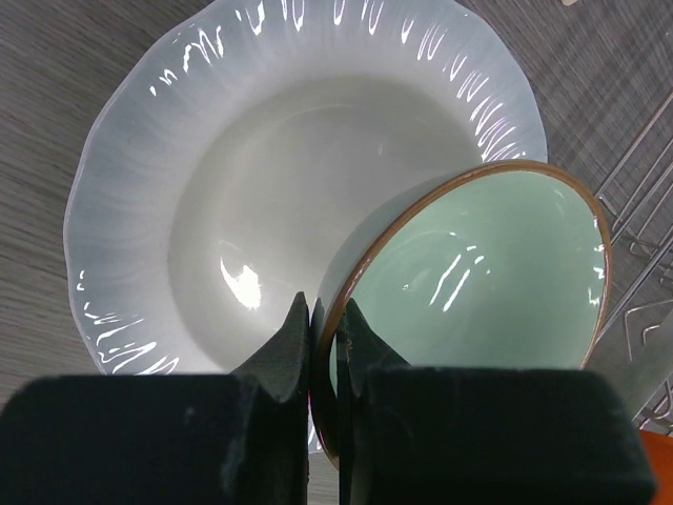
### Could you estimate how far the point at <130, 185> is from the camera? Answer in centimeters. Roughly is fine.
13

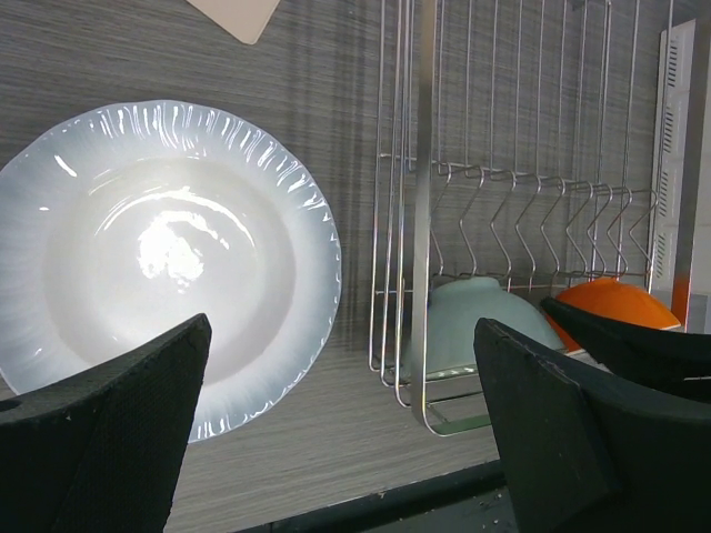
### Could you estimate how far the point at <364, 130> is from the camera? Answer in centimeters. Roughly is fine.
36

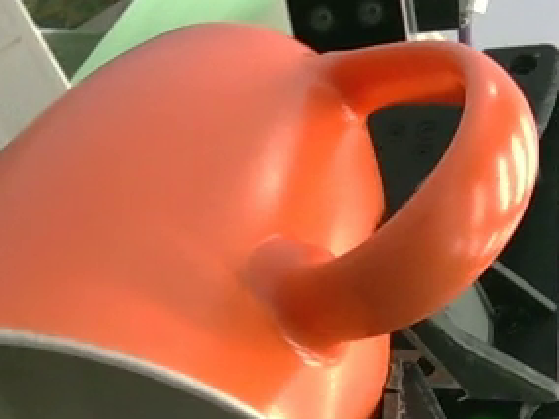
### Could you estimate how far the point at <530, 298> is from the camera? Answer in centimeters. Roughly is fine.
18

